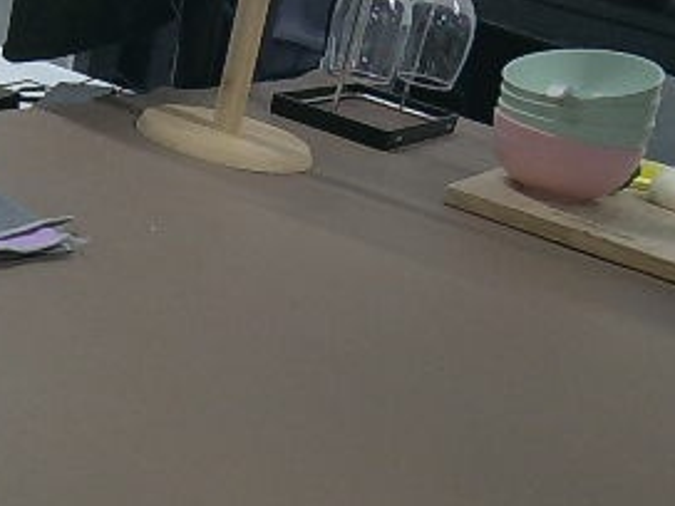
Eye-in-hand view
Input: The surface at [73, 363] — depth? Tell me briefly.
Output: That's 0.514 m.
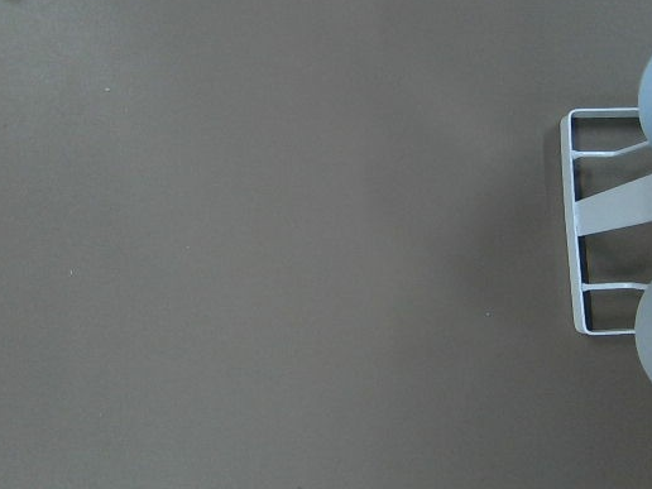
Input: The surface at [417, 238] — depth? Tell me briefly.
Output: That's 0.356 m.
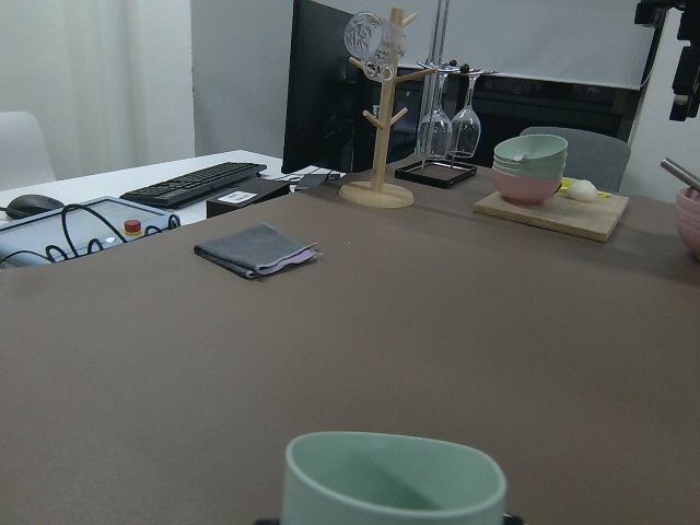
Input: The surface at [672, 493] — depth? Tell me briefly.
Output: That's 0.356 m.
